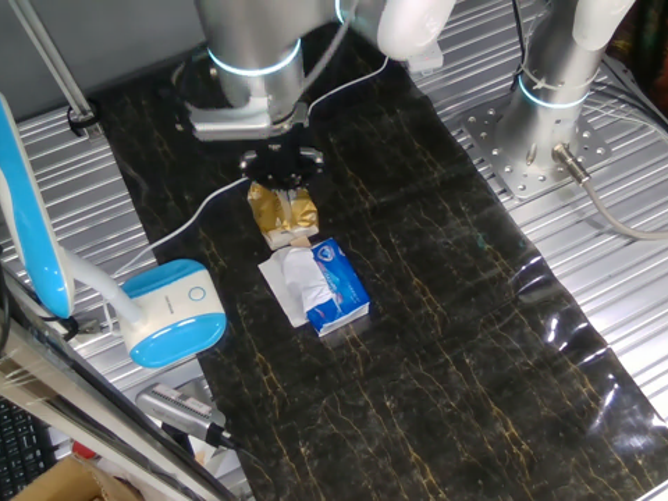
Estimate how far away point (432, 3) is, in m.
0.623
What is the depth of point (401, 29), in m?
0.622
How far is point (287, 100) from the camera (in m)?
0.742
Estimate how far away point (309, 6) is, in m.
0.645
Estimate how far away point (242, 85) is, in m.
0.702
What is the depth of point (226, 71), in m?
0.707
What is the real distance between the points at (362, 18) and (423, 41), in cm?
6.7
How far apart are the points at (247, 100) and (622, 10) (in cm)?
57.2
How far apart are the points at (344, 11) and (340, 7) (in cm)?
0.6
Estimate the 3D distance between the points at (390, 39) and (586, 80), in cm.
53.2
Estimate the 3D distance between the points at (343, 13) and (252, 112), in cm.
16.4
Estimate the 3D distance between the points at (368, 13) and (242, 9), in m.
0.120
